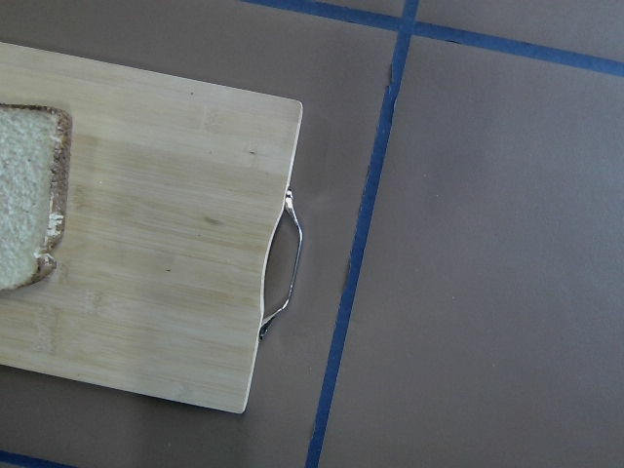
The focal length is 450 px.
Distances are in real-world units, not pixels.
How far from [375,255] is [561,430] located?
20.2cm

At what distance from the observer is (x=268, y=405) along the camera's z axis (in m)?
0.355

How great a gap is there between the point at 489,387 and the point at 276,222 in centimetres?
21.1

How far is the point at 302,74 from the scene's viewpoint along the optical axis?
339mm

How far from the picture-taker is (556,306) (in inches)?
13.73

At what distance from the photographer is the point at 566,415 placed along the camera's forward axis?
35.4 cm

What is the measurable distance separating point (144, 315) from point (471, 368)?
0.255 metres

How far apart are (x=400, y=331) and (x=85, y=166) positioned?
268mm

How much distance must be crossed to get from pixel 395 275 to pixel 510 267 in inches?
3.50

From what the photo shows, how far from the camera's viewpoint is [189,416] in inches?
13.98

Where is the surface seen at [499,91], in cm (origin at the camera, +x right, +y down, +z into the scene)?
(14.1, -10.6, 33.8)

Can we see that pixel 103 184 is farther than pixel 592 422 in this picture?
No

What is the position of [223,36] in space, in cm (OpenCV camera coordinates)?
(-6.6, -14.7, 33.8)

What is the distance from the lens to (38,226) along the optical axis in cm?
33.4

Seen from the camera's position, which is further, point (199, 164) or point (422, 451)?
point (422, 451)

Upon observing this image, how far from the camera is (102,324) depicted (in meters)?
0.339

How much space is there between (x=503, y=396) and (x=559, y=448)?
62 millimetres

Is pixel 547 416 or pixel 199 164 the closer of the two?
pixel 199 164

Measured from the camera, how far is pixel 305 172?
1.127 ft

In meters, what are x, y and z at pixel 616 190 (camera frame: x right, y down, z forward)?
(0.233, -0.032, 0.343)

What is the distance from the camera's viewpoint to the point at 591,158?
34.1 centimetres
